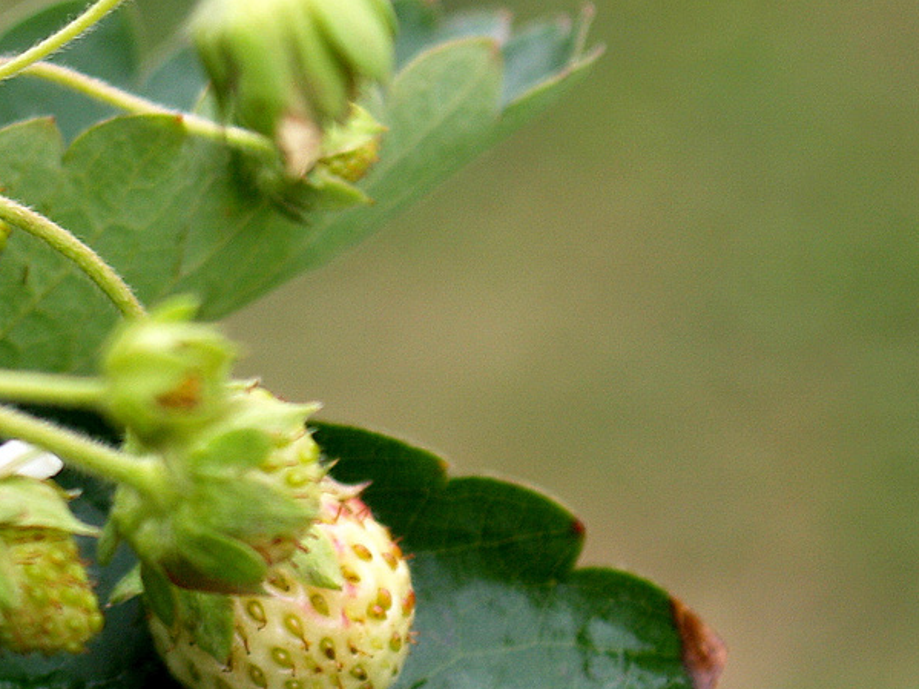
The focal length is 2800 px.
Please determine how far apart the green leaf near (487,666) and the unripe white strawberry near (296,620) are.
27 mm

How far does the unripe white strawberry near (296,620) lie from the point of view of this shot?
204 mm

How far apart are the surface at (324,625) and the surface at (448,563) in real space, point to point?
29 mm

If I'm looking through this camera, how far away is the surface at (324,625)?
204 mm

